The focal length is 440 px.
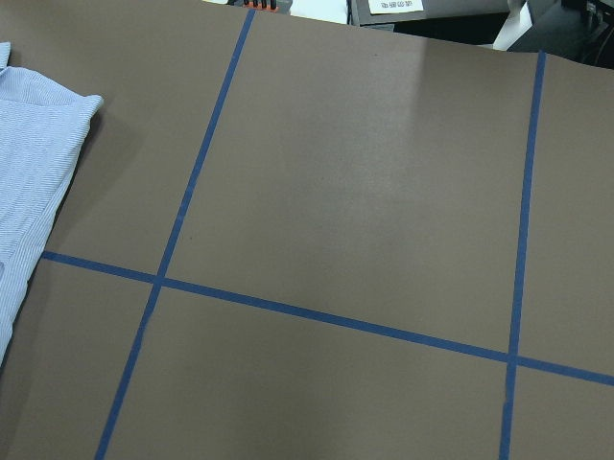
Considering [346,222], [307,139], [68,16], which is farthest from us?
[68,16]

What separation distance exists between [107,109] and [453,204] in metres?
0.457

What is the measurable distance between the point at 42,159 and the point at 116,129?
0.309 ft

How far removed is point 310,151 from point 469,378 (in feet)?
1.041

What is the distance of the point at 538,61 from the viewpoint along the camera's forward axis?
59.0 centimetres

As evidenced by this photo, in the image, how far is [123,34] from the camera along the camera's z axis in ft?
2.026

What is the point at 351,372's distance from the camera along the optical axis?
474 millimetres

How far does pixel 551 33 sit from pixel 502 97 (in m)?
0.181

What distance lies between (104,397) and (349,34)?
1.774ft

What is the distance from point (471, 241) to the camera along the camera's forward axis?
51.6 centimetres

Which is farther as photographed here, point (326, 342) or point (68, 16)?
point (68, 16)

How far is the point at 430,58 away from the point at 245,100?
0.833ft

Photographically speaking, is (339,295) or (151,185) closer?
(339,295)

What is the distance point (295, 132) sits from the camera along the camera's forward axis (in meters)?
0.565

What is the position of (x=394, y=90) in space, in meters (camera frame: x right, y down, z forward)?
(0.113, -0.181, 0.581)

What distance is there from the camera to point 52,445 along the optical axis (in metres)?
0.456

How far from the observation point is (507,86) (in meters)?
0.579

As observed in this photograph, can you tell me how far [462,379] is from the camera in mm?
470

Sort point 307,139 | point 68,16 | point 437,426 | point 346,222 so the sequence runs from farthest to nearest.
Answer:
point 68,16 → point 307,139 → point 346,222 → point 437,426

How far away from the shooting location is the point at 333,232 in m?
0.523

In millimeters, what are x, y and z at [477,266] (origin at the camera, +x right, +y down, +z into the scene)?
(193, 44, 507)

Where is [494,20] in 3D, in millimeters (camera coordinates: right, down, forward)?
(285, -319, 677)
